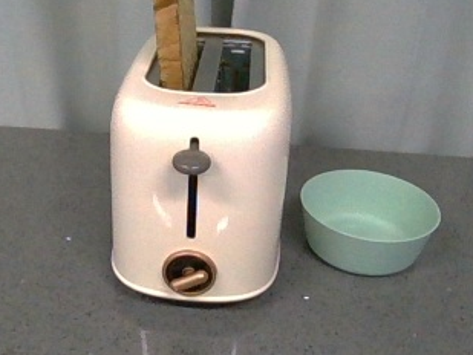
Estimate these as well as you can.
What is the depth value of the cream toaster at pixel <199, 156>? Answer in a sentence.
The range from the camera to the cream toaster at pixel <199, 156> is 38.4 centimeters.
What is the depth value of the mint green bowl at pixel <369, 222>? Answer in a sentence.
The range from the camera to the mint green bowl at pixel <369, 222> is 58.5 centimeters.
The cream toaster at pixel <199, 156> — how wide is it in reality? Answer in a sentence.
The real width of the cream toaster at pixel <199, 156> is roughly 12.2 centimeters.
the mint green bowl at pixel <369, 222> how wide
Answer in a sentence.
Edge to edge, the mint green bowl at pixel <369, 222> spans 11.4 centimeters.
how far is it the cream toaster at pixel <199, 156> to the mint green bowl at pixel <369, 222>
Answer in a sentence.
The 3D distance between the cream toaster at pixel <199, 156> and the mint green bowl at pixel <369, 222> comes to 26.6 centimeters.
